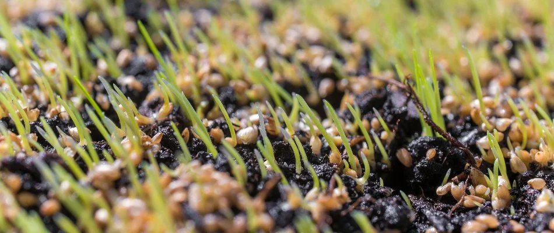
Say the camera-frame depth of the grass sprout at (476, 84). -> 25.1 cm.
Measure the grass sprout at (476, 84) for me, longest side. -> 2.7 cm.
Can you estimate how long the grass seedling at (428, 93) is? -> 2.9 cm.
